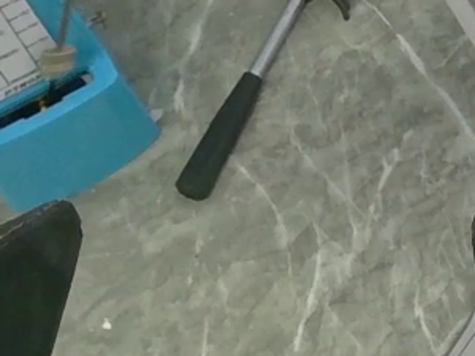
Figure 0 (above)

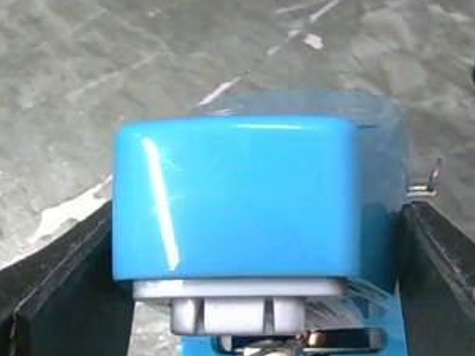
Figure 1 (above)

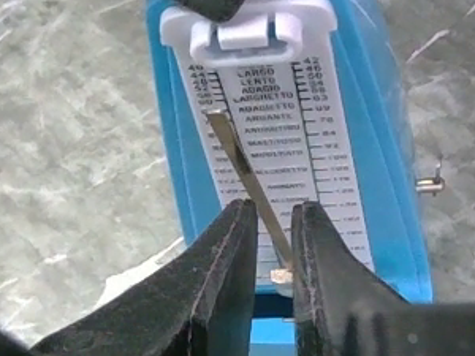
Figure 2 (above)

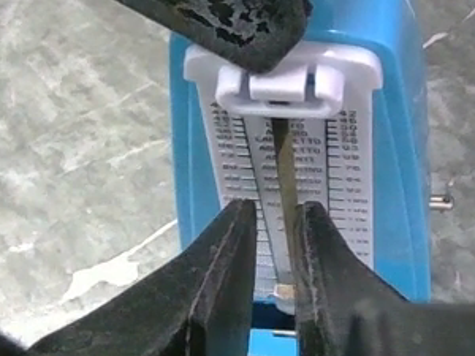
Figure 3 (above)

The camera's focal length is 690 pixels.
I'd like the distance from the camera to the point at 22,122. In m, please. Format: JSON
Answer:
{"result_m": 0.343}
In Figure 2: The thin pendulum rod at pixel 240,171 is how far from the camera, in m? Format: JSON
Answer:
{"result_m": 0.157}
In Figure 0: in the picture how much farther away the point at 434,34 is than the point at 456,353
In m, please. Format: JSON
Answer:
{"result_m": 0.077}
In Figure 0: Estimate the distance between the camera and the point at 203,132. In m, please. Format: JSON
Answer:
{"result_m": 0.405}
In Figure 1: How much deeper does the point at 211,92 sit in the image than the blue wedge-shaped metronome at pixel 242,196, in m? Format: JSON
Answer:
{"result_m": 0.206}
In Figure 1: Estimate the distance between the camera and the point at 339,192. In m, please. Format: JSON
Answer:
{"result_m": 0.105}
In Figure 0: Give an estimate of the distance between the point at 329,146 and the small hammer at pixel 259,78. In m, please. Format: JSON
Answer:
{"result_m": 0.058}
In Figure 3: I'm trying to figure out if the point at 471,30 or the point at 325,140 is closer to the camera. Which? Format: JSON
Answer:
{"result": "point at 325,140"}
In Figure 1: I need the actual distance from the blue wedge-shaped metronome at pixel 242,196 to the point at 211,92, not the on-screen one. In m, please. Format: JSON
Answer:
{"result_m": 0.210}
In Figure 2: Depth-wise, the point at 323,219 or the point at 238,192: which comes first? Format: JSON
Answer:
{"result": "point at 323,219"}
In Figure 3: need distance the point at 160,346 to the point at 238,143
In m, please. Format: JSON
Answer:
{"result_m": 0.063}
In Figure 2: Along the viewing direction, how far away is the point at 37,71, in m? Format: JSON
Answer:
{"result_m": 0.382}
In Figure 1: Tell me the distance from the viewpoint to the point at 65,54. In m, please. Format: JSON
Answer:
{"result_m": 0.325}
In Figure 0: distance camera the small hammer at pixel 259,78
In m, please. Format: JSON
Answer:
{"result_m": 0.402}
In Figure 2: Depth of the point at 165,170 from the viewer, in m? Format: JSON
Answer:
{"result_m": 0.341}
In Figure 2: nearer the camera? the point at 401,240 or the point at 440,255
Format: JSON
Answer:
{"result": "point at 401,240"}
